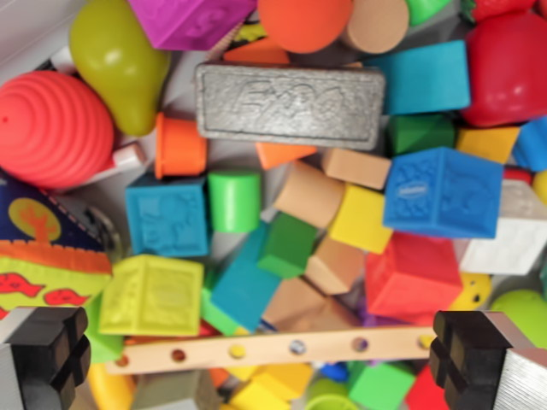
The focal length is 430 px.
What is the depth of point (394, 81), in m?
0.313
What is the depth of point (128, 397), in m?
0.388
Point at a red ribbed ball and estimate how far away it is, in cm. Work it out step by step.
Pixel: (55, 123)
Edge pixels: (56, 73), (56, 187)
Size in the image = 187 − 73 = 114 px
Physical size ≈ 7.6 cm
Depth = focal length × physical size ÷ size in the image = 430 × 7.6 ÷ 114 = 28.7 cm
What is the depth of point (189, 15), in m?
0.261
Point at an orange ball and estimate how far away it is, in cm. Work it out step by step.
Pixel: (302, 26)
Edge pixels: (263, 26), (344, 26)
Size in the image = 344 − 263 = 81 px
Physical size ≈ 5.2 cm
Depth = focal length × physical size ÷ size in the image = 430 × 5.2 ÷ 81 = 27.6 cm
